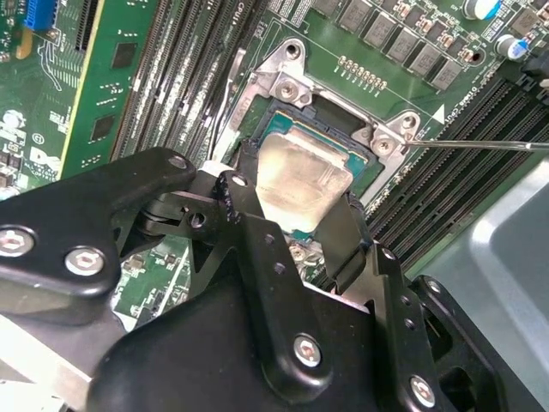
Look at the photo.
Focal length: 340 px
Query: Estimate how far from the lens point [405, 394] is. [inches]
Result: 2.5
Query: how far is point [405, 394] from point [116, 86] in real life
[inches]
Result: 5.0
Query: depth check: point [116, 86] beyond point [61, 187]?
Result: yes
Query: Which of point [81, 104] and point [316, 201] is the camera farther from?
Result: point [316, 201]
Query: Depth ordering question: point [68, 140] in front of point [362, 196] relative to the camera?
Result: yes
